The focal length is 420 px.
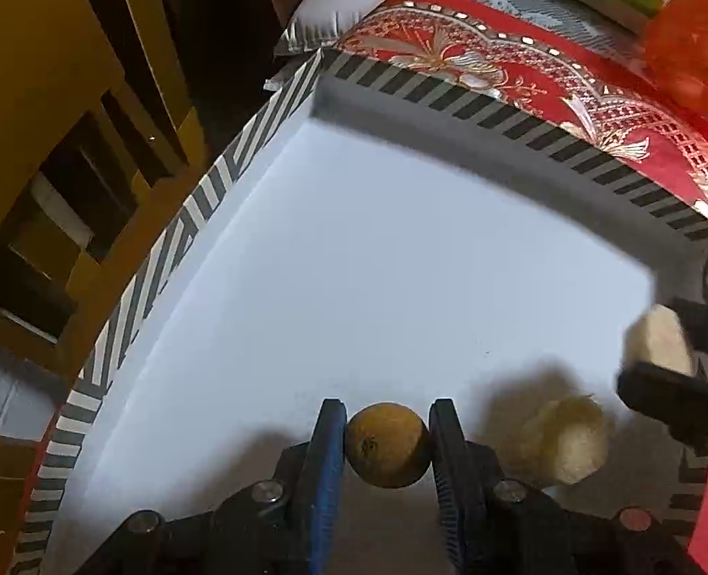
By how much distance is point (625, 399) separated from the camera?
0.354 feet

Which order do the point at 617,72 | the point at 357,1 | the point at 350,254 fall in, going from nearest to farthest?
the point at 350,254, the point at 617,72, the point at 357,1

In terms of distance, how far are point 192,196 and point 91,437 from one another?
9.9cm

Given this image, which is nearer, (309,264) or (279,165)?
(309,264)

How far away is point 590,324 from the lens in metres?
0.164

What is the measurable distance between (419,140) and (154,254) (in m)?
0.136

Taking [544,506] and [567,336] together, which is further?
[567,336]

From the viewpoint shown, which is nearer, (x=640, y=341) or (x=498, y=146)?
(x=640, y=341)

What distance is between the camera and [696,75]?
21.3 centimetres

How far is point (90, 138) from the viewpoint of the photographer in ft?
1.646

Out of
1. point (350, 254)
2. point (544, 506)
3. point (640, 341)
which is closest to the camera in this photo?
point (544, 506)

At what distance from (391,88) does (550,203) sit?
9.7 cm

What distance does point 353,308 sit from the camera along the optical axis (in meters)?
0.165

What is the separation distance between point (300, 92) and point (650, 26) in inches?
12.68

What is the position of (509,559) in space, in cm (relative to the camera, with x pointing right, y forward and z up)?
(2.8, 6.0, -5.0)

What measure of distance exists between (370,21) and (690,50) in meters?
0.252

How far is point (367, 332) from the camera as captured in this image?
162 mm

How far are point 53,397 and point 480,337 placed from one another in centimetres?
76.0

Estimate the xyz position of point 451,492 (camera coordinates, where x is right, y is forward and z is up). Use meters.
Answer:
(0.020, 0.078, -0.043)

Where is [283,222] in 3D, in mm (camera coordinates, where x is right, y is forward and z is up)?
(-31, 180, 29)

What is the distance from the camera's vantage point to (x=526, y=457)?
0.126m

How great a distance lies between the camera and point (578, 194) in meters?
0.180

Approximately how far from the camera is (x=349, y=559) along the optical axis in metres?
0.127
